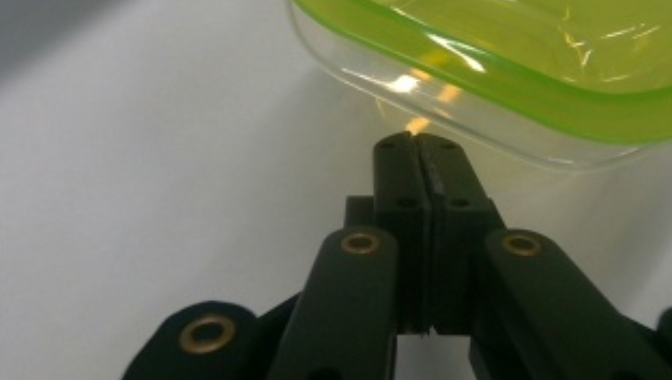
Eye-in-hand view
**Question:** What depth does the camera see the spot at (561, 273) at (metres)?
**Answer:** 0.067

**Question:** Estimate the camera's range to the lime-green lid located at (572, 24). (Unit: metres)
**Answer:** 0.137

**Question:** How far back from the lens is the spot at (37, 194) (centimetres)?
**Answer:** 13.1

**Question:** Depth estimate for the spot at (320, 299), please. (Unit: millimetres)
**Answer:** 65

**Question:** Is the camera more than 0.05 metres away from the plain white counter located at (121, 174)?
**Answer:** yes

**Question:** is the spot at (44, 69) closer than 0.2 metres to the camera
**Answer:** yes

